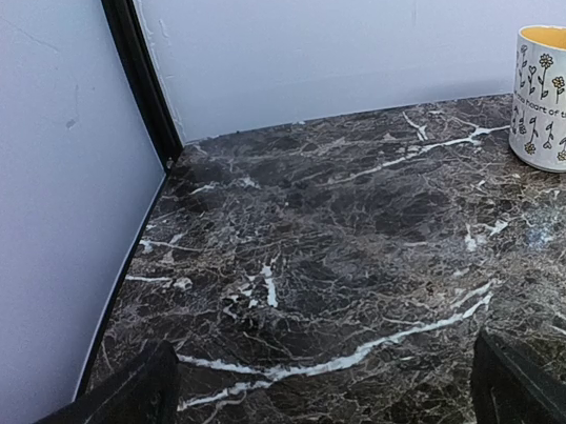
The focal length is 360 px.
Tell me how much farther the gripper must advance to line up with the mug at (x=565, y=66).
Depth-wise, along the approach, the mug at (x=565, y=66) lies in front of the fingers by 18.1cm.
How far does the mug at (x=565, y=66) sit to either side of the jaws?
To line the gripper up with the mug at (x=565, y=66), it needs to move 19.1cm right.
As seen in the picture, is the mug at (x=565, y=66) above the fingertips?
Yes.
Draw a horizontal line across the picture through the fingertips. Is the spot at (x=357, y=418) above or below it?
The spot at (x=357, y=418) appears below the fingertips in the picture.
